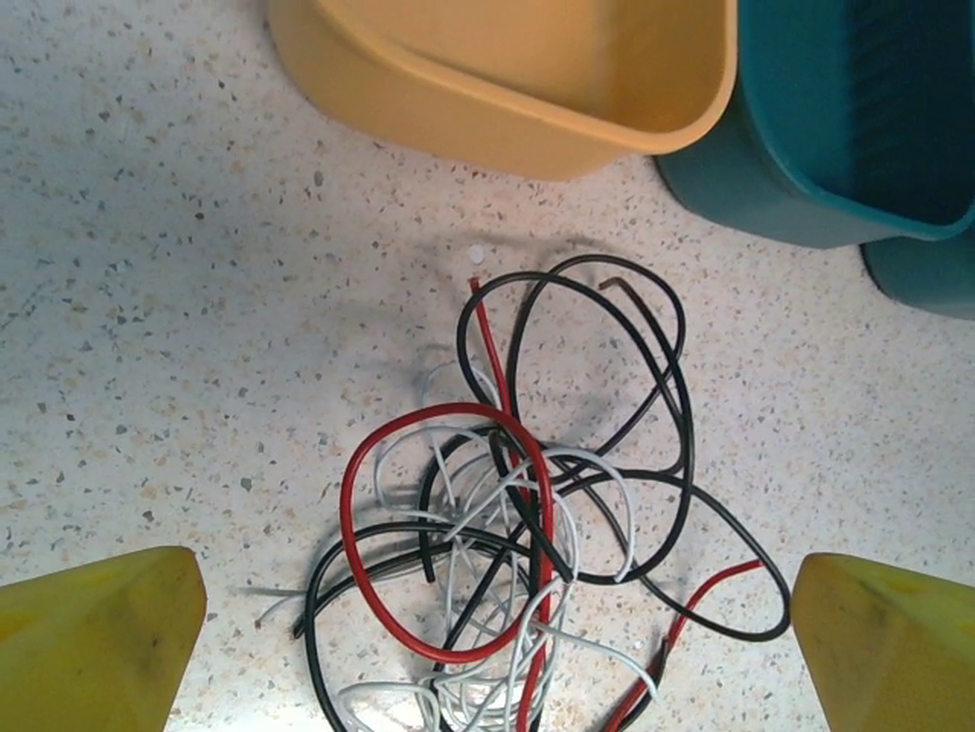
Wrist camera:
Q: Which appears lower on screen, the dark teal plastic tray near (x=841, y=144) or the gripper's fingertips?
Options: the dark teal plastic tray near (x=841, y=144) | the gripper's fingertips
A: the gripper's fingertips
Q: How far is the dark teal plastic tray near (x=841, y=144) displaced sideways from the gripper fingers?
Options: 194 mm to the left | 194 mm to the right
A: 194 mm to the right
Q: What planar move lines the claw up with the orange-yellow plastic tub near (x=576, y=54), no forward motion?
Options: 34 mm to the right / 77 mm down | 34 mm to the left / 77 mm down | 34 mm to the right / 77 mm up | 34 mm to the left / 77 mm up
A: 34 mm to the right / 77 mm up
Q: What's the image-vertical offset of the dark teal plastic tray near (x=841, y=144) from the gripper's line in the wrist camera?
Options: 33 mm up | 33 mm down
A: 33 mm up
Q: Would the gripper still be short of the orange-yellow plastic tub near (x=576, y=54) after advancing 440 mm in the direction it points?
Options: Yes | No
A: No
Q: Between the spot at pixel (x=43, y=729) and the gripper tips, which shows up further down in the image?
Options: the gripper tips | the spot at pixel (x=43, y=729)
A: the spot at pixel (x=43, y=729)
